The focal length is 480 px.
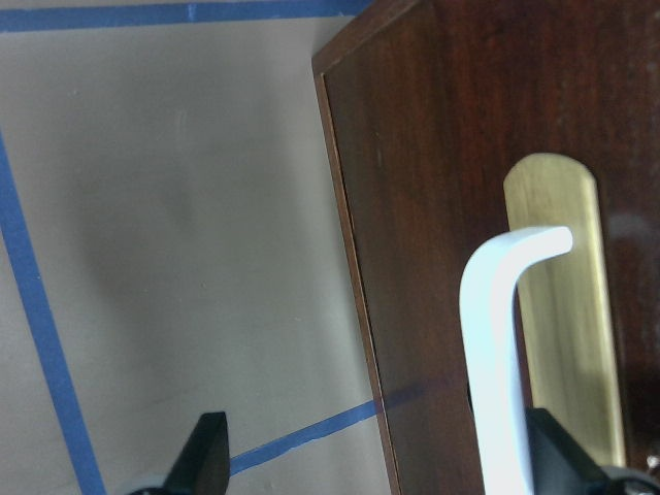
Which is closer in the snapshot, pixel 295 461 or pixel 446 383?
pixel 446 383

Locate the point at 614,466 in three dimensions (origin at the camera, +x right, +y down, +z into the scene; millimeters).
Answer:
(75, 58, 127)

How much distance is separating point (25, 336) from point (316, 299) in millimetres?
146

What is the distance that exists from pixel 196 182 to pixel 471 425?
177mm

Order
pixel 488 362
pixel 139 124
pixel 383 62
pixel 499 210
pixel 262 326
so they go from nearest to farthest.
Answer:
pixel 488 362 → pixel 499 210 → pixel 383 62 → pixel 139 124 → pixel 262 326

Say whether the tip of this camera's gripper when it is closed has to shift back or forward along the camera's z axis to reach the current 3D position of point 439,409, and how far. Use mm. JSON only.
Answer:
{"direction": "forward", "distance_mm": 66}

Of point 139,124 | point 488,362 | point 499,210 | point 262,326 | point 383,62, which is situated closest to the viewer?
point 488,362

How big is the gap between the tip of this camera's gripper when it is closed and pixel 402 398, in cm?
10.4

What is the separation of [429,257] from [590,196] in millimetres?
84

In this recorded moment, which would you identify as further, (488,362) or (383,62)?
(383,62)

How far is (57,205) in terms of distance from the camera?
0.225 meters

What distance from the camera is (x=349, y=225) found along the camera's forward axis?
27.3 cm

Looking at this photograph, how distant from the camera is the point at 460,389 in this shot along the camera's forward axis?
0.207 meters

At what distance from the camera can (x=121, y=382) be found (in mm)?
239

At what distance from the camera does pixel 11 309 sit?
21.9cm

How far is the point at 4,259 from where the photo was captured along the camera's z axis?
21.7 centimetres

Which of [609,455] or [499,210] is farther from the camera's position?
[499,210]

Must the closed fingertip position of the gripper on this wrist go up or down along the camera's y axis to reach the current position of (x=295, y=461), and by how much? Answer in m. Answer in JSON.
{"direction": "down", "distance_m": 0.067}

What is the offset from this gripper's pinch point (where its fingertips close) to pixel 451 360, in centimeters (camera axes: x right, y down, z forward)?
(3.9, -0.9, 4.8)

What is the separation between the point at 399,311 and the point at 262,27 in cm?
17.0

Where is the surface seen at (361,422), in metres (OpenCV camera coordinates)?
(0.018, 0.107, 0.297)

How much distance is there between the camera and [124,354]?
0.239m

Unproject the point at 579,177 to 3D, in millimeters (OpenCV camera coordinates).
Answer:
(67, -20, 131)

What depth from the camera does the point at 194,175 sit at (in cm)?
24.9

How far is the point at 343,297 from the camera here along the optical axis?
0.944 ft

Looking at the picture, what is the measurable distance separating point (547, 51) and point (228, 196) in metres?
0.171

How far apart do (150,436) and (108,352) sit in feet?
0.163
